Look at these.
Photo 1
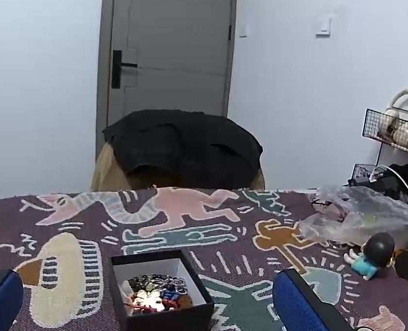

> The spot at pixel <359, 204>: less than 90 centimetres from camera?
yes
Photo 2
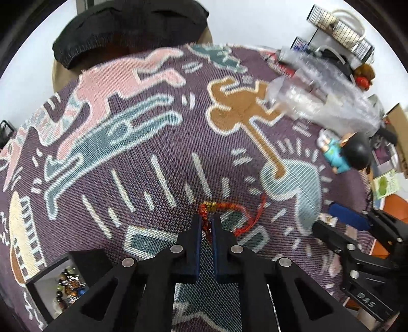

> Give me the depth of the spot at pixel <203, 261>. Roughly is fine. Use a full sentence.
Relative to the camera, the spot at pixel <203, 261> sits at a depth of 14 centimetres.
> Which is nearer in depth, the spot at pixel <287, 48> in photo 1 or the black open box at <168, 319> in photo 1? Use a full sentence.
Looking at the spot at pixel <287, 48> in photo 1 and the black open box at <168, 319> in photo 1, the camera sits closer to the black open box at <168, 319> in photo 1.
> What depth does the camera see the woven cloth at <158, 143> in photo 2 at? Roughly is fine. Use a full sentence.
The z-distance from the camera to the woven cloth at <158, 143> in photo 2 is 18 centimetres.
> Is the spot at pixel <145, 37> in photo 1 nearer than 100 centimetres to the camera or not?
no
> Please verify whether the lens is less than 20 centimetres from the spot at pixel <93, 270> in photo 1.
no
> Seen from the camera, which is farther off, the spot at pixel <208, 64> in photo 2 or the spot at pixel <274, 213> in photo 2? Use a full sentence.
When the spot at pixel <208, 64> in photo 2 and the spot at pixel <274, 213> in photo 2 are compared by camera distance, the farther is the spot at pixel <208, 64> in photo 2.
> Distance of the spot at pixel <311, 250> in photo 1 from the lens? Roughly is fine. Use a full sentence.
The camera depth at the spot at pixel <311, 250> in photo 1 is 56 centimetres.
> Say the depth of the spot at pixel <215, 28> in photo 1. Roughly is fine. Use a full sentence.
The distance from the camera to the spot at pixel <215, 28> in photo 1 is 187 centimetres.
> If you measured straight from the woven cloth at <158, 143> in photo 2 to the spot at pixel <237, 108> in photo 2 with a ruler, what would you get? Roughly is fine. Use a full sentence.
The distance separating the woven cloth at <158, 143> in photo 2 and the spot at pixel <237, 108> in photo 2 is roughly 13 centimetres.
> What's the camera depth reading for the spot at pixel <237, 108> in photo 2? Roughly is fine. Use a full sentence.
In camera coordinates, the spot at pixel <237, 108> in photo 2 has a depth of 22 centimetres.
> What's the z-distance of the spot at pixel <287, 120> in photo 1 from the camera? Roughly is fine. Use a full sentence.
The spot at pixel <287, 120> in photo 1 has a depth from the camera of 151 centimetres.
